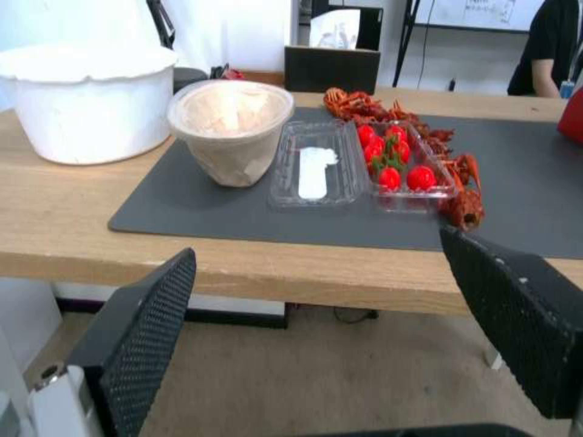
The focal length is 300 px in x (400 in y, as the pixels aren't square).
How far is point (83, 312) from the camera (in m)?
1.279
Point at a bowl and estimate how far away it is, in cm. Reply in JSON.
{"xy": [229, 122], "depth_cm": 43.3}
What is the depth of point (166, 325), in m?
0.094
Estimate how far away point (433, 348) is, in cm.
117.3
